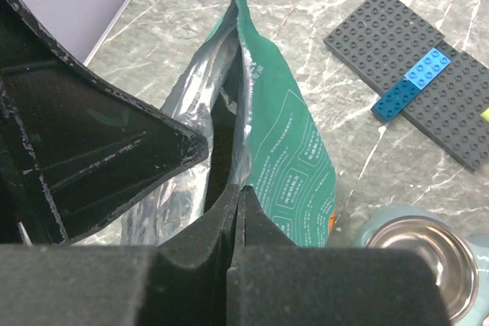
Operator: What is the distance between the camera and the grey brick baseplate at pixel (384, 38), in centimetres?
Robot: 49.7
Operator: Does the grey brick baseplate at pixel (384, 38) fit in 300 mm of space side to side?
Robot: Yes
